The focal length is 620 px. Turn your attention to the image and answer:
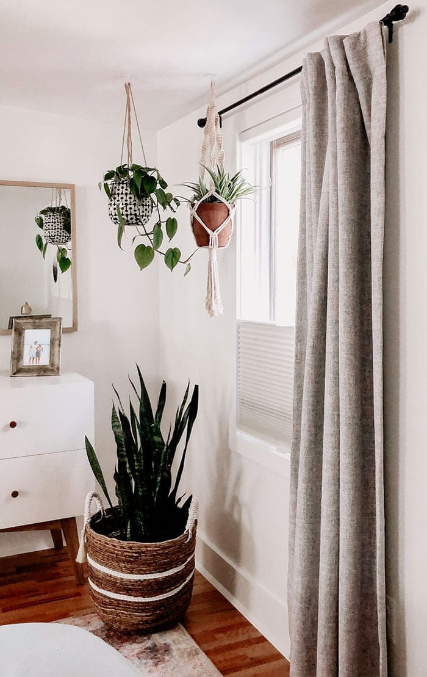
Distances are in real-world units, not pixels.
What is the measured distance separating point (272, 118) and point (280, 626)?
1.97 m

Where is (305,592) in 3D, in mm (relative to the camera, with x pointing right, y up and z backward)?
(289, -799, -1959)

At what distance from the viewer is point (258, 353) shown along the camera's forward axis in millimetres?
2611

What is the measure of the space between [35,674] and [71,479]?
1799 mm

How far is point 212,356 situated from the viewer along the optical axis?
295 cm

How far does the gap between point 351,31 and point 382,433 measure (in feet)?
4.16

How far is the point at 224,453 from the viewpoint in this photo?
2.89m

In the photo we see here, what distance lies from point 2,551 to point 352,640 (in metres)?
2.07

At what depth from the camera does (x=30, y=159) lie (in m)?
3.13

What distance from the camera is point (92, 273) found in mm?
3330

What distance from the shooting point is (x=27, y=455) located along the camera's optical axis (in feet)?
9.05

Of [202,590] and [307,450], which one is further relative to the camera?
[202,590]

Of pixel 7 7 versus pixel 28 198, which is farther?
pixel 28 198

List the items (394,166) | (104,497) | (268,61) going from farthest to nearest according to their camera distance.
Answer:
(104,497) → (268,61) → (394,166)

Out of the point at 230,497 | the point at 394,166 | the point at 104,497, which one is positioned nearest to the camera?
the point at 394,166

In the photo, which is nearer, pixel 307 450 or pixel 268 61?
pixel 307 450

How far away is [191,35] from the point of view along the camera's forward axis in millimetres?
2098

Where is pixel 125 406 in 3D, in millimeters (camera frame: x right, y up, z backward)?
(-483, -374, -3434)

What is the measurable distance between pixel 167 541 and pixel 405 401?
121 centimetres

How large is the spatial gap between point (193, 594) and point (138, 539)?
49cm

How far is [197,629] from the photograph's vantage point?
2.56m

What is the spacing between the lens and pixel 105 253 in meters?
3.35

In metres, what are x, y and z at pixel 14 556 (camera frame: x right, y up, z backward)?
(-1.03, -1.13, -3.23)
